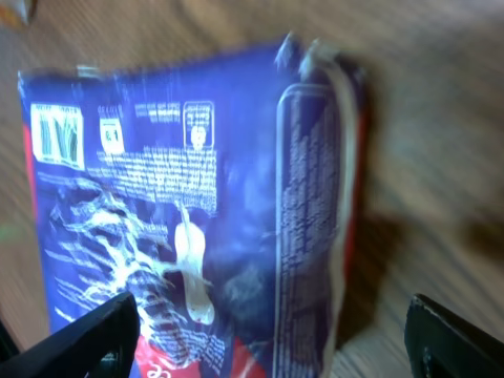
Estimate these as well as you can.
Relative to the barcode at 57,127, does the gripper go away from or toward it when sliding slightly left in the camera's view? toward
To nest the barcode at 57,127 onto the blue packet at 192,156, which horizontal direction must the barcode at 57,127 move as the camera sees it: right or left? right
